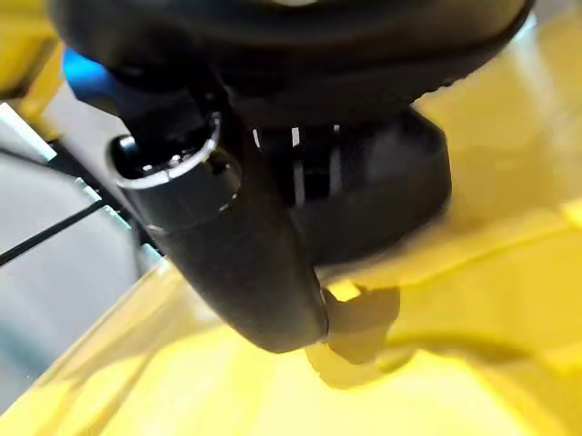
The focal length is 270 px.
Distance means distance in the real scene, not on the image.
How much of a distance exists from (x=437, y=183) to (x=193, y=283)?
88mm

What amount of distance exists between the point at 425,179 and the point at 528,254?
38mm

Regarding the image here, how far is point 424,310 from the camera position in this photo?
0.091 metres

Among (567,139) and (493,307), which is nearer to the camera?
(493,307)

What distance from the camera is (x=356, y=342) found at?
0.318ft

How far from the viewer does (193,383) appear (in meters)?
0.143

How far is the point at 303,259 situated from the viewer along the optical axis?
0.072 meters

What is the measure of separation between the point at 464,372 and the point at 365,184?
0.058 meters

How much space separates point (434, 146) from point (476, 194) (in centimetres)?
4.0

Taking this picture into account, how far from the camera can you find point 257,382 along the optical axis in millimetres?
111

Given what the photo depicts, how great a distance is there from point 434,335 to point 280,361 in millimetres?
61

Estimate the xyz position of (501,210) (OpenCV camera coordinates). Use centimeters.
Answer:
(7.9, -0.6, 10.3)

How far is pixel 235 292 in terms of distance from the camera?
0.064 m

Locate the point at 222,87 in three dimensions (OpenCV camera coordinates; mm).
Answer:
(-13, -27, 54)

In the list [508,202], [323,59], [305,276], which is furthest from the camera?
[508,202]

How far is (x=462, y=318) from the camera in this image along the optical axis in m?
0.080

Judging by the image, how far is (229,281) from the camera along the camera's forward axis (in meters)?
0.062

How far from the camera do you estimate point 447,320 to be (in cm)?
8.3

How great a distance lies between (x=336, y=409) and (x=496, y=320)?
0.168ft

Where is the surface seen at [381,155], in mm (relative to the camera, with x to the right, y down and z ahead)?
(32, -25, 96)

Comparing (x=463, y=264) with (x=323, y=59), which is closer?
(x=323, y=59)

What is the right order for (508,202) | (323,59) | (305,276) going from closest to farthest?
(323,59)
(305,276)
(508,202)
